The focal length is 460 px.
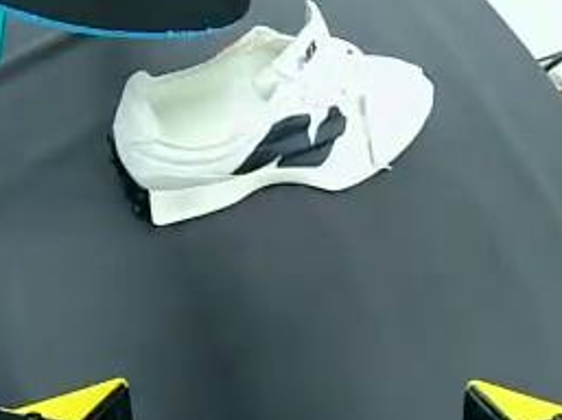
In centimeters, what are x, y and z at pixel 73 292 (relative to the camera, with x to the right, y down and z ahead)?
(-16.5, 6.4, 33.6)

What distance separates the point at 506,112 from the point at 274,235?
310 mm

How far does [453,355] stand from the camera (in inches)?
13.57

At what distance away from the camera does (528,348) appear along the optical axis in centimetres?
35.1

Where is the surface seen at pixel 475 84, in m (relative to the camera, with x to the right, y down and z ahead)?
(0.225, -0.147, 0.491)

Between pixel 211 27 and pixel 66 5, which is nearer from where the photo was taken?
pixel 66 5

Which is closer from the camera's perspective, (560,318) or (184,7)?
(184,7)

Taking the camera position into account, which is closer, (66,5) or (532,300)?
(66,5)

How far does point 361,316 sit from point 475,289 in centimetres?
10.8

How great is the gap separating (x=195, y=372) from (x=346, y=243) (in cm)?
16.0

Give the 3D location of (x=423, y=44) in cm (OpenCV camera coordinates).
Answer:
(16.9, -19.8, 51.0)

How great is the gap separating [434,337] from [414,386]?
0.143 feet

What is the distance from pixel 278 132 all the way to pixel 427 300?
0.600 ft

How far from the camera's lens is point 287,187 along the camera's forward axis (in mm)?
400

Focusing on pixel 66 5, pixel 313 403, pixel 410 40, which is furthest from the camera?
pixel 410 40

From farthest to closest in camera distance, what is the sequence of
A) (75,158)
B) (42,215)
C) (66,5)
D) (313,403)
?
(75,158) > (42,215) > (313,403) > (66,5)

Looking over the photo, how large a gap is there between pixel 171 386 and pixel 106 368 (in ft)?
0.17

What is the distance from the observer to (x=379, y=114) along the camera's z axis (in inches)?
15.18

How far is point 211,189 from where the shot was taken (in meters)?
0.36

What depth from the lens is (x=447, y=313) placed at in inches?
14.18

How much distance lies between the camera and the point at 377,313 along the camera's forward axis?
1.167ft

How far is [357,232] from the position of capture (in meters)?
0.39

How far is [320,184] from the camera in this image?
0.40 m
